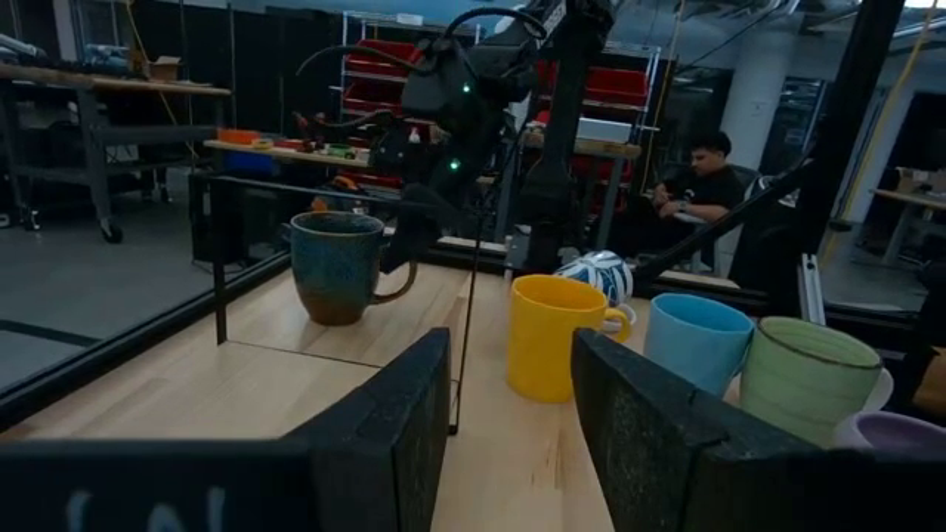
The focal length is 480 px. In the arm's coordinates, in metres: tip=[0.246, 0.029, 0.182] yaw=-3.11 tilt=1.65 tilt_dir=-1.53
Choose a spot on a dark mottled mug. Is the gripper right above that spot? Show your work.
Dark mottled mug: at (336, 238)
Where the gripper would land: below the picture
Offset right in the picture ≈ -0.145 m
Offset up in the picture ≈ 0.375 m
Picture right, in the arm's axes = (cos(yaw), sin(yaw)) = (cos(-3.11), sin(-3.11)) = (-1.000, -0.032)
Picture up, in the arm's axes = (-sin(yaw), cos(yaw)) = (0.032, -1.000)
Move = offset right · picture right + offset up · picture up = -0.145 · (-1.000, -0.032) + 0.375 · (0.032, -1.000) = (0.157, -0.370) m
Target = tip + move = (0.246, 0.029) + (0.157, -0.370) = (0.403, -0.341) m
Length of the move = √(0.157² + (-0.370)²) = 0.402 m
Lined up (within 0.02 m)? 0.402 ≥ 0.02, so no
